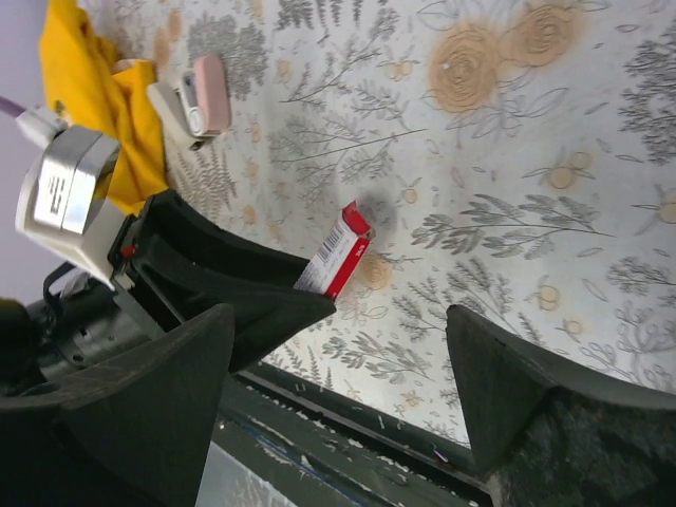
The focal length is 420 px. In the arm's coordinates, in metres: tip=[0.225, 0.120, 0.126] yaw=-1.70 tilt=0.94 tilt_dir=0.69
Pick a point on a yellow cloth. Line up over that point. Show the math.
Yellow cloth: at (104, 100)
Spot straight below the gripper: (494, 246)
Error right in the image: about -0.431 m
Error up in the image: about 0.099 m
Image right, in the arm's axes = (cos(yaw), sin(yaw)) = (cos(-1.70), sin(-1.70)) = (-0.129, -0.992)
Image up, in the arm's axes = (-sin(yaw), cos(yaw)) = (0.992, -0.129)
Move = error right * image right + error up * image up = -0.431 * (-0.129, -0.992) + 0.099 * (0.992, -0.129) = (0.154, 0.415) m
New position = tip + move = (0.225, 0.120) + (0.154, 0.415) = (0.379, 0.535) m
Distance to move = sqrt(0.154^2 + 0.415^2) = 0.443 m
Lined up before moving (within 0.02 m)? 0.443 >= 0.02, so no
